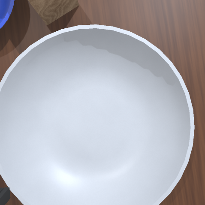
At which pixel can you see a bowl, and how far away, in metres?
(91, 120), 0.195 metres

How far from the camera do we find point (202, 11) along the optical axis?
199 millimetres

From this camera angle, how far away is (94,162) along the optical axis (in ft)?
0.63

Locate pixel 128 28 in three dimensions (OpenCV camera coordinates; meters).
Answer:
(0.024, -0.069, 0.202)

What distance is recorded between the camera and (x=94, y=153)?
19.3 cm

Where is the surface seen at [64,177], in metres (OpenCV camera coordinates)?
(-0.032, 0.064, 0.188)

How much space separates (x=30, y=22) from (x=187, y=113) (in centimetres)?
16.1

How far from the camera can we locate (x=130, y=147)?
7.56 inches

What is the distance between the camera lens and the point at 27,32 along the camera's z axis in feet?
0.68

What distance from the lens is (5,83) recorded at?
17.2 centimetres

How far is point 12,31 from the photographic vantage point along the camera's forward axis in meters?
0.21

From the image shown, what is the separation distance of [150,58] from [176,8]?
0.07 meters

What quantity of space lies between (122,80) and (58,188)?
0.346 ft

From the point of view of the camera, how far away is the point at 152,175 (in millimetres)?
176
